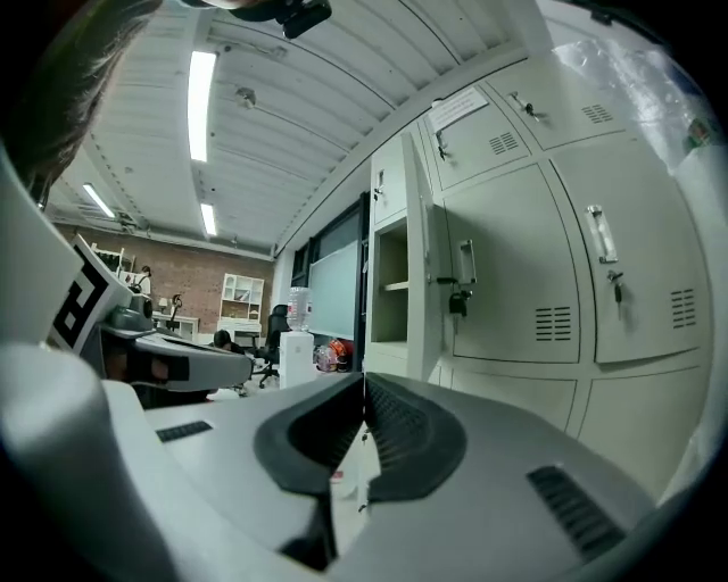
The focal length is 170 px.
further back: point (316, 269) or the open door at pixel (416, 266) = Point (316, 269).
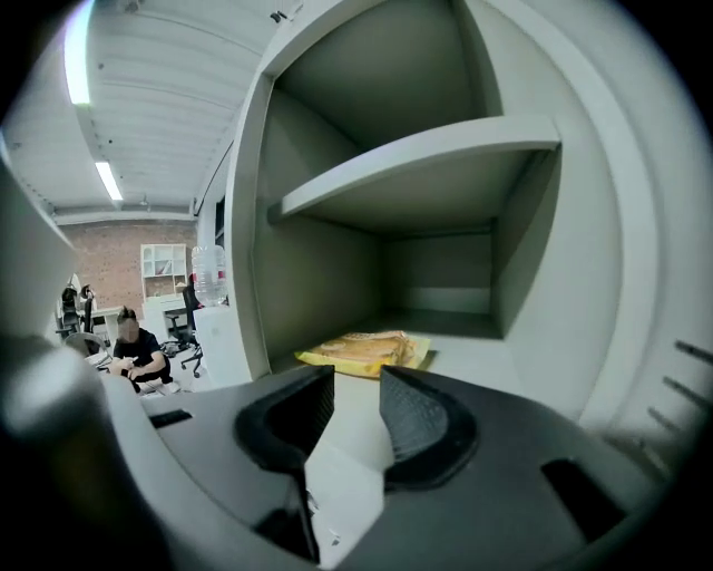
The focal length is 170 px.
further back: point (230, 145) or point (387, 243) = Point (230, 145).
